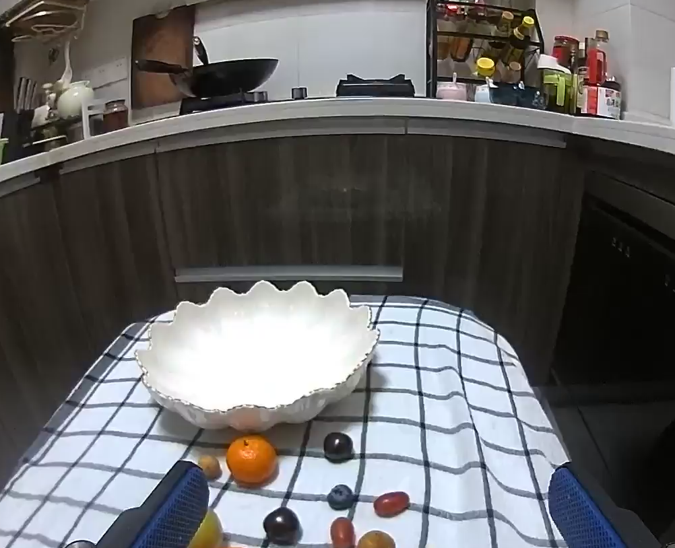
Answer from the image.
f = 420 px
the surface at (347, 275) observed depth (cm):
97.2
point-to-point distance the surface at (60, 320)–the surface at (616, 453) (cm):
142.1
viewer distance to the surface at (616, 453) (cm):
58.6
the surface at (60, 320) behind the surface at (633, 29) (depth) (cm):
35.0
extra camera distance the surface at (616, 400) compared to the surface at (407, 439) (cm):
23.8
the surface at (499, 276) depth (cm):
92.5
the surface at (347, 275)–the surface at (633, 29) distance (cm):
94.8
